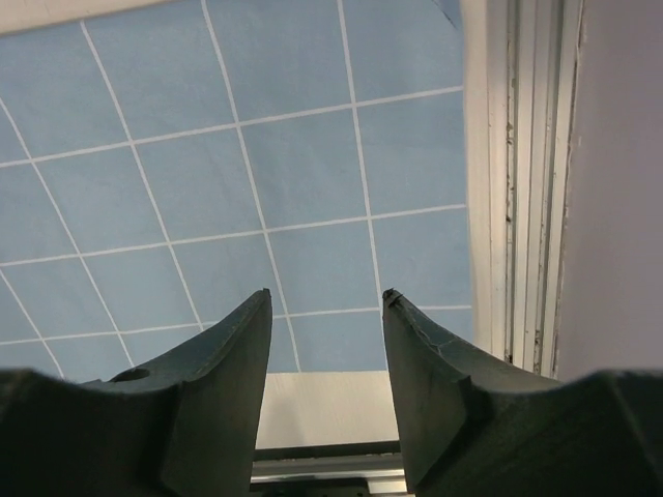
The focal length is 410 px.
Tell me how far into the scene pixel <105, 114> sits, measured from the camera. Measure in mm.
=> 286mm or so.
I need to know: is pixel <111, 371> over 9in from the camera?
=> Yes.
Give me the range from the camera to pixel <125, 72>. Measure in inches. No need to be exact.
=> Depth: 11in.
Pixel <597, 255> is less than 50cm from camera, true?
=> Yes.
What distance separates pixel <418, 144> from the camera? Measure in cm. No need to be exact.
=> It's 28cm away.
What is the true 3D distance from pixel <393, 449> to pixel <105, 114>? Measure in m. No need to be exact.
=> Estimated: 0.43m.
